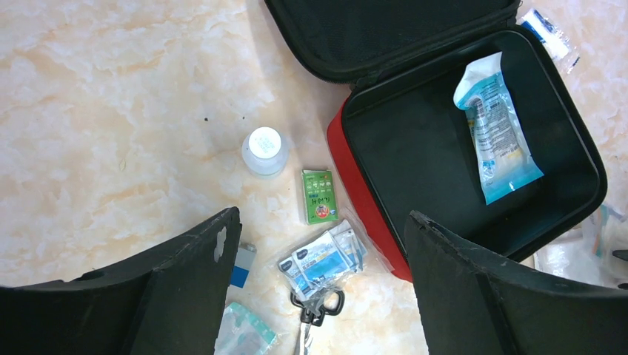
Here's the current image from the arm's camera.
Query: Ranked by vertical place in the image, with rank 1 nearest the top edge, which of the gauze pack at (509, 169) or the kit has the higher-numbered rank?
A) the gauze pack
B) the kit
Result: A) the gauze pack
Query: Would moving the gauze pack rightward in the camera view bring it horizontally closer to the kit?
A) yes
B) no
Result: B) no
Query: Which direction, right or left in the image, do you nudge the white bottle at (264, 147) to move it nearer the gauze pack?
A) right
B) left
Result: A) right
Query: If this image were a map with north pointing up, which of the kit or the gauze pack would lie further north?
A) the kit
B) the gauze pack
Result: A) the kit
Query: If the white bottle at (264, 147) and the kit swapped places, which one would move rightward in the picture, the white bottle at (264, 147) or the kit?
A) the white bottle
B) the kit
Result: A) the white bottle
